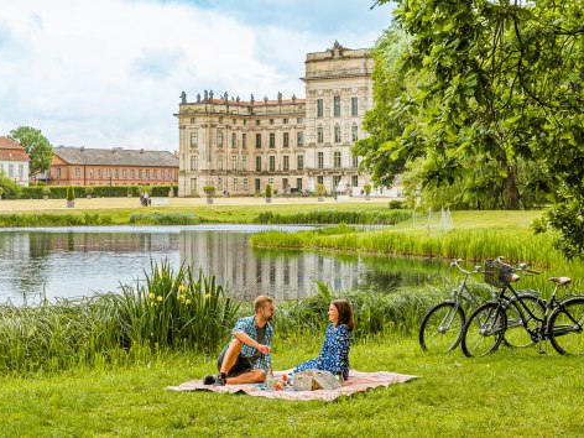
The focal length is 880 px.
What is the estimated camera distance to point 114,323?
10.3 m

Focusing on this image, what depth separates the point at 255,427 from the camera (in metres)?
6.10

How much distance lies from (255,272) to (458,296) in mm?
13355

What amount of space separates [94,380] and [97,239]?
26.9 meters

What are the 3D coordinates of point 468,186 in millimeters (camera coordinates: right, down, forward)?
(1223, -228, 6214)

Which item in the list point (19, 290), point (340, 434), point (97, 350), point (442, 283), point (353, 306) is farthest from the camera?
point (19, 290)

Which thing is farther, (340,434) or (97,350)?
(97,350)

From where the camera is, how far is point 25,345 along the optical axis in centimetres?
965

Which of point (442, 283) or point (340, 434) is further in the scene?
point (442, 283)

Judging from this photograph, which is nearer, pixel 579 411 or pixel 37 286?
pixel 579 411

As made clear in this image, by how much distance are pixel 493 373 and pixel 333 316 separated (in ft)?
5.01

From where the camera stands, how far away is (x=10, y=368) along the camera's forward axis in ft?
31.0

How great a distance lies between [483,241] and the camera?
72.6 feet

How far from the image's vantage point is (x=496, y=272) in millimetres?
8669

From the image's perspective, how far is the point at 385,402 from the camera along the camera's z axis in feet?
22.4

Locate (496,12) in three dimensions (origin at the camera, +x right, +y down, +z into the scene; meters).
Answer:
(1.34, -1.35, 5.87)

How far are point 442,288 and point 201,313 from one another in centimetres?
476

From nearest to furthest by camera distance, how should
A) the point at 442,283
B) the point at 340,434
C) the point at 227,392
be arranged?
the point at 340,434 < the point at 227,392 < the point at 442,283

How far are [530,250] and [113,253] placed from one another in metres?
13.4

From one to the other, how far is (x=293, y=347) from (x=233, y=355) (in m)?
3.27

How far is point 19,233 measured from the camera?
38.2 metres

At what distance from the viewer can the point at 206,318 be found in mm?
10649

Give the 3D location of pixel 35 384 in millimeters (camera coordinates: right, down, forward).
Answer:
(-2404, 1549, 8098)
